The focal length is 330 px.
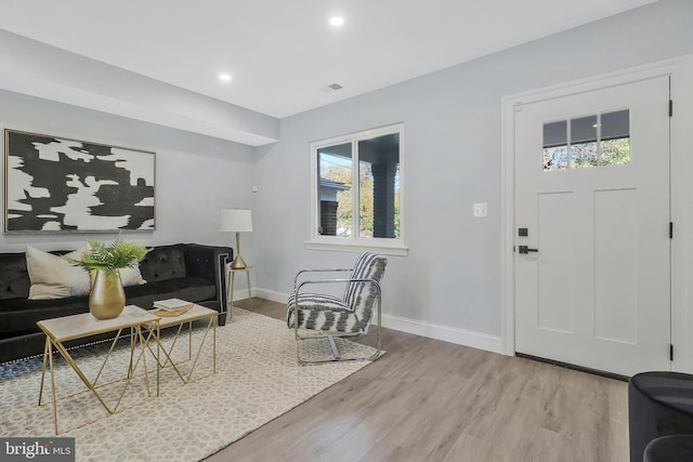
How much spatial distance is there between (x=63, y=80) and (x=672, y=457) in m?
4.27

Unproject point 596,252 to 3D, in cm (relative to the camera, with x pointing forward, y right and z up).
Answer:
(240, 184, -16)

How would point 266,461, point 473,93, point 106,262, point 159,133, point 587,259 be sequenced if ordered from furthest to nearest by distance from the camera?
point 159,133
point 473,93
point 587,259
point 106,262
point 266,461

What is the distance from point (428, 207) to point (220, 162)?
302 cm

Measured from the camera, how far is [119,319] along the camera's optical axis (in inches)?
81.4

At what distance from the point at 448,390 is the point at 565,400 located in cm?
71

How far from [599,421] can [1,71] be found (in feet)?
15.7

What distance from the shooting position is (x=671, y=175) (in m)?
2.13

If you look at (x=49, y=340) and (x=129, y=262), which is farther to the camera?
(x=129, y=262)

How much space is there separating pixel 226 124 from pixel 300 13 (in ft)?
6.76

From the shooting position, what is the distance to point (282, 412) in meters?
1.95

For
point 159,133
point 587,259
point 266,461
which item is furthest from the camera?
point 159,133

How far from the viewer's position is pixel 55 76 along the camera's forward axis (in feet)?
8.98

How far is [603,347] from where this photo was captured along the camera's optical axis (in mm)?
2375

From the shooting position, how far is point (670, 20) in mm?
2127

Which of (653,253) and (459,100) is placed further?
(459,100)

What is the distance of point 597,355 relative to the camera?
2400 millimetres

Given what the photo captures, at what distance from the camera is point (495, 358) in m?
2.70

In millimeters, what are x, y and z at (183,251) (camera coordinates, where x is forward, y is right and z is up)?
(3936, -1973, -249)

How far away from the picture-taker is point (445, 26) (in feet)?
8.01

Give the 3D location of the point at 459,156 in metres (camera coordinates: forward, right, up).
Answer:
(3.01, 1.05, 0.69)

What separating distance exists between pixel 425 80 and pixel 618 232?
210 cm

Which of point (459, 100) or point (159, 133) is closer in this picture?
point (459, 100)
